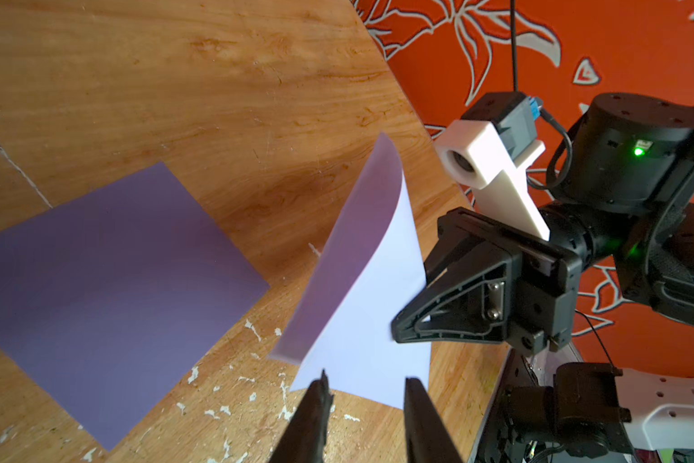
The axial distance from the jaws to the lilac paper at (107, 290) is 11.2cm.
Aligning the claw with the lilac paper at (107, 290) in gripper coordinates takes 18.4cm to the left and 5.2cm down.
